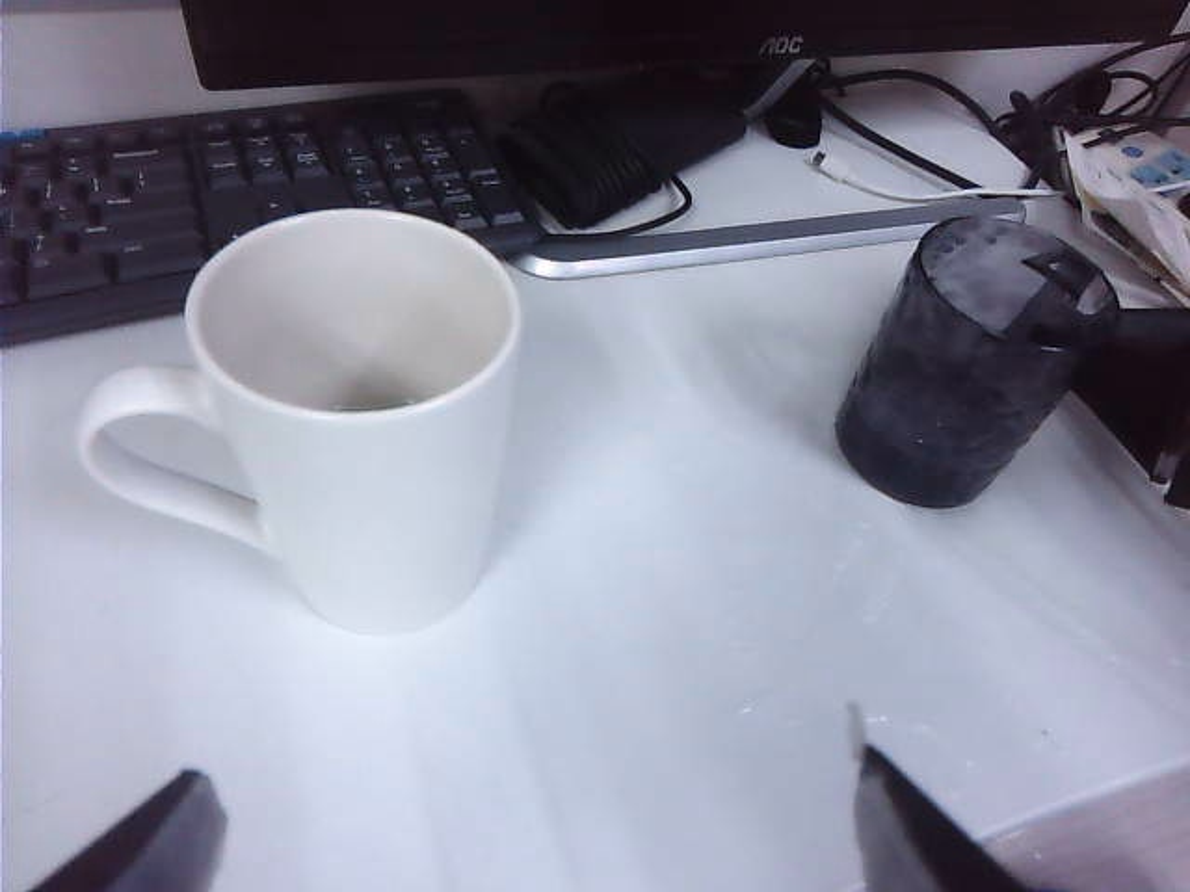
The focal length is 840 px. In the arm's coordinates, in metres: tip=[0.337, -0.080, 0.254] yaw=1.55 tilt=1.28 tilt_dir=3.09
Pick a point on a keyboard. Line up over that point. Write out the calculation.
Keyboard: pixel (222, 188)
Spot straight below the gripper: below the picture
Gap right in the picture ≈ -0.165 m
Gap up in the picture ≈ 0.321 m
Picture right, in the arm's axes = (cos(yaw), sin(yaw)) = (cos(1.55), sin(1.55)) = (0.021, 1.000)
Picture up, in the arm's axes = (-sin(yaw), cos(yaw)) = (-1.000, 0.021)
Move = gap right × picture right + gap up × picture up = -0.165 × (0.021, 1.000) + 0.321 × (-1.000, 0.021) = (-0.324, -0.158) m
Target = tip + move = (0.337, -0.080) + (-0.324, -0.158) = (0.013, -0.238) m
Length of the move = √((-0.324)² + (-0.158)²) = 0.360 m
Lined up already (within 0.02 m)? 0.360 ≥ 0.02, so no
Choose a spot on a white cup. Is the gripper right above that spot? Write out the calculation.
White cup: pixel (363, 426)
Spot straight below the gripper: below the picture
Gap right in the picture ≈ -0.046 m
Gap up in the picture ≈ 0.104 m
Picture right, in the arm's axes = (cos(yaw), sin(yaw)) = (cos(1.55), sin(1.55)) = (0.021, 1.000)
Picture up, in the arm's axes = (-sin(yaw), cos(yaw)) = (-1.000, 0.021)
Move = gap right × picture right + gap up × picture up = -0.046 × (0.021, 1.000) + 0.104 × (-1.000, 0.021) = (-0.105, -0.044) m
Target = tip + move = (0.337, -0.080) + (-0.105, -0.044) = (0.232, -0.124) m
Length of the move = √((-0.105)² + (-0.044)²) = 0.114 m
Lined up (within 0.02 m)? 0.114 ≥ 0.02, so no
